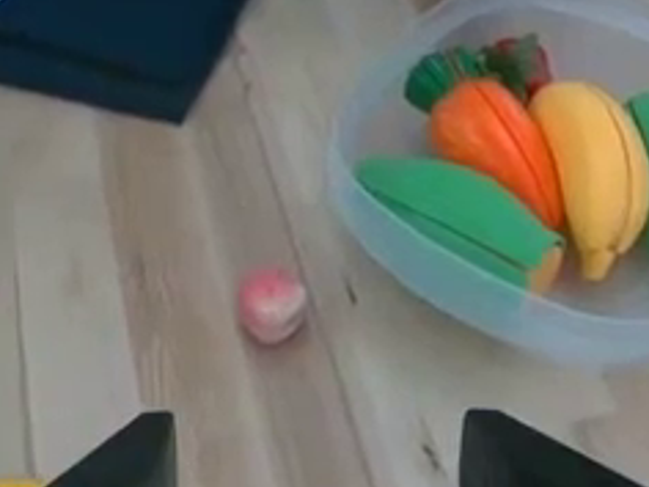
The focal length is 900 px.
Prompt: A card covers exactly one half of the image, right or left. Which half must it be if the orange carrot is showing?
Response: Left

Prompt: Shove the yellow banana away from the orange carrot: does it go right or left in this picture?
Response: Right

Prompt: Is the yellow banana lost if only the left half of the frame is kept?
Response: Yes

